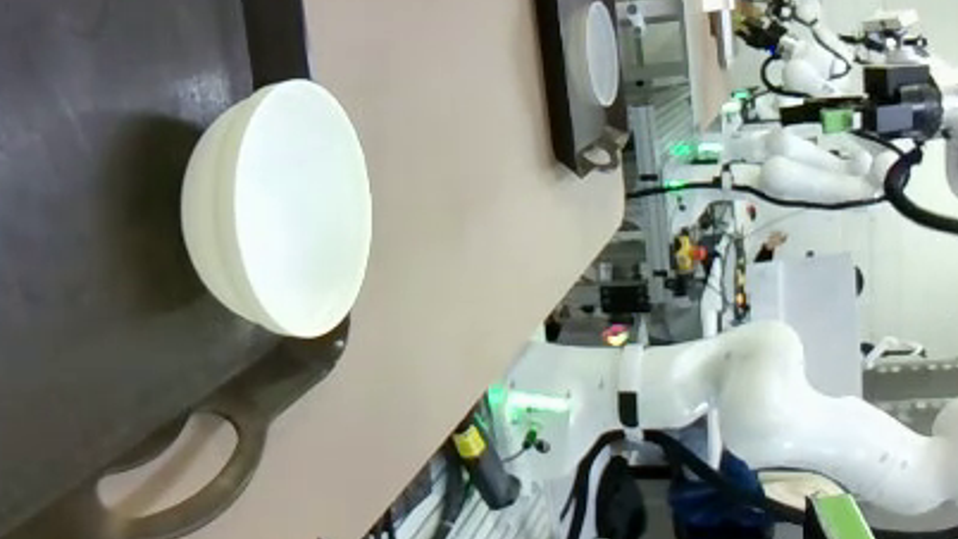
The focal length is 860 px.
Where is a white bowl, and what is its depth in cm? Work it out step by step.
Position in the image: (280, 211)
Edges: (275, 84), (275, 332)
Size in the image = 332 - 84 = 248 px
Actual size ≈ 10.2 cm
Distance = focal length * actual size / size in the image = 860 * 10.2 / 248 = 35.4 cm
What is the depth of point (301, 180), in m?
0.382
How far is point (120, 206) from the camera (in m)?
0.338
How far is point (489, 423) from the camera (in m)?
1.047
